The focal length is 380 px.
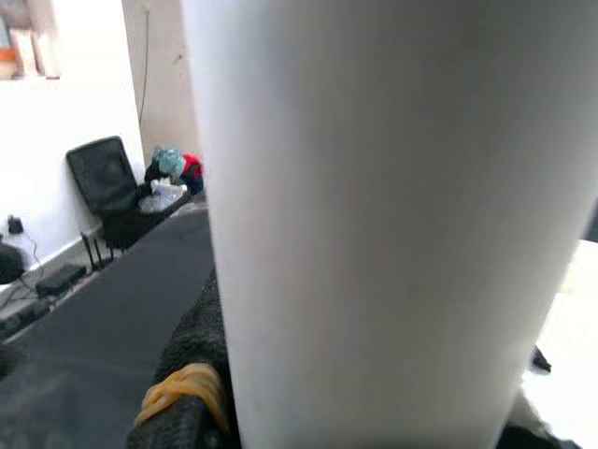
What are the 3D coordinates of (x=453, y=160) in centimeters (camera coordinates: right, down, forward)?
(1.7, -0.7, 4.3)

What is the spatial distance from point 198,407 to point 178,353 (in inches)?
0.41

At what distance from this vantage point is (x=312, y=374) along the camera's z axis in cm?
5.6

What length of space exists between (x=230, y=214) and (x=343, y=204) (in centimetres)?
1.7

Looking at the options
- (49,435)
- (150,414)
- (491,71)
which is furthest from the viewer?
(49,435)

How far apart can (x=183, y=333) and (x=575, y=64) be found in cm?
7.1

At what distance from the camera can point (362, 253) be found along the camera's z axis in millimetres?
47

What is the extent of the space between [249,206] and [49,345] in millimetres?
383

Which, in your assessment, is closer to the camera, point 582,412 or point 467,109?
point 467,109

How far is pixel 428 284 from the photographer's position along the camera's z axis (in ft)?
0.156

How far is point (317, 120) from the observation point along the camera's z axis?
43mm

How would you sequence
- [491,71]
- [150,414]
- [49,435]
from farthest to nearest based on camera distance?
1. [49,435]
2. [150,414]
3. [491,71]

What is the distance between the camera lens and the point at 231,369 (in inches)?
2.63

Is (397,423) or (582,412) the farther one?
(582,412)

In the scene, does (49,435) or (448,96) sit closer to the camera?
(448,96)

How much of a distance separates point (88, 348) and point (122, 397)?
0.073m

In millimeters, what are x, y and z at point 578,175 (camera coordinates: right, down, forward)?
(33, -5, 45)

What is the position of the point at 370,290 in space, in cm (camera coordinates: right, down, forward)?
(0.9, 0.9, 4.9)

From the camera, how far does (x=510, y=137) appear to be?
0.139 ft

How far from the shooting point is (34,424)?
27.0 centimetres

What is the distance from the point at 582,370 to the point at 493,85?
369mm

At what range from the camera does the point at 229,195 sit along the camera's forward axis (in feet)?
0.170

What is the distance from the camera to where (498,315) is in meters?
0.051
